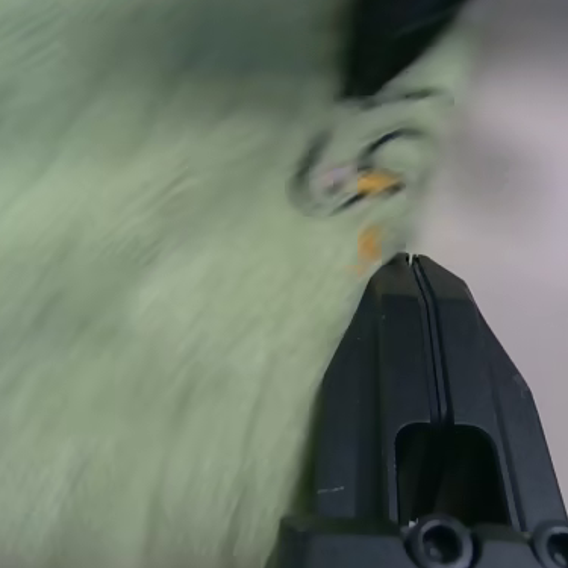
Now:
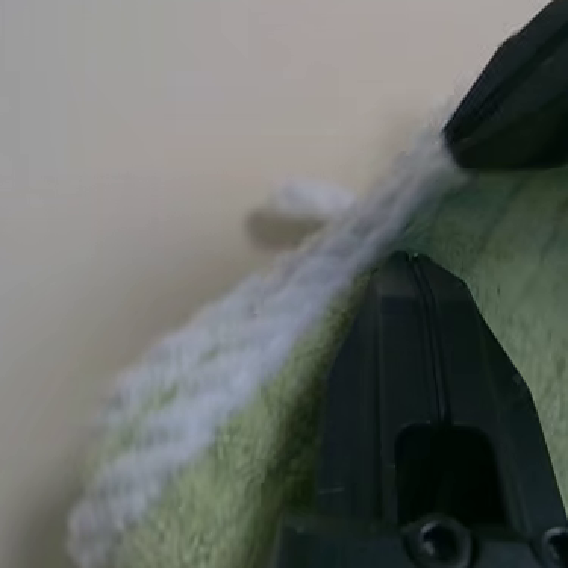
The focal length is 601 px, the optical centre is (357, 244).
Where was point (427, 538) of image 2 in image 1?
on the gripper
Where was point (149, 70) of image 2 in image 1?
out of view
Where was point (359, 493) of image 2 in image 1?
on the gripper
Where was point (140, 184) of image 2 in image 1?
out of view
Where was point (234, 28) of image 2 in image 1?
out of view
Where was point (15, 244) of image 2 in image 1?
out of view
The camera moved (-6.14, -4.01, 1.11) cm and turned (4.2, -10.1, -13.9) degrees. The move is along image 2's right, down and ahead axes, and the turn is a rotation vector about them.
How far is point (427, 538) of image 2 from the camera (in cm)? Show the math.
Match in image 1: it moves with the camera, so can't triangulate
Estimated depth ≈ 6.2 cm
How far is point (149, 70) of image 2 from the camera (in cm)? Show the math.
Match in image 1: out of view, so can't triangulate
Estimated depth ≈ 18.7 cm
